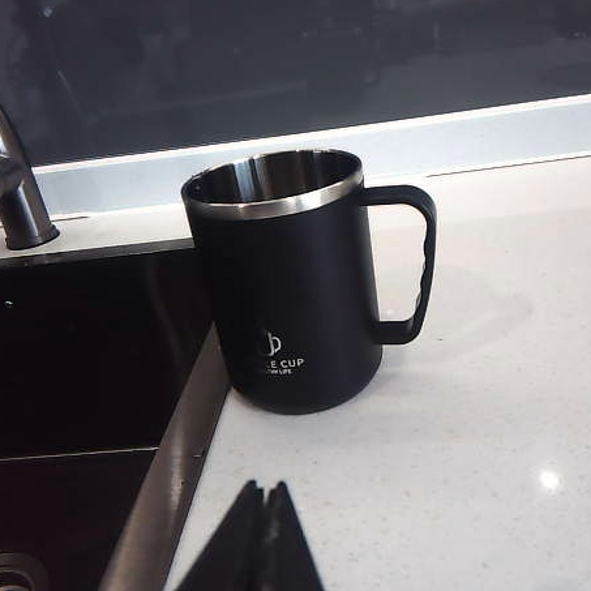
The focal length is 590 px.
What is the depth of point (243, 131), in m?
0.605
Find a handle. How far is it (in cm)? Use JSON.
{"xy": [390, 333], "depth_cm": 29.3}
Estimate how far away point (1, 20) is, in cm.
56.5
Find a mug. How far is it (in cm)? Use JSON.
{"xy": [278, 219], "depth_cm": 23.4}
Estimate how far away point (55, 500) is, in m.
0.280
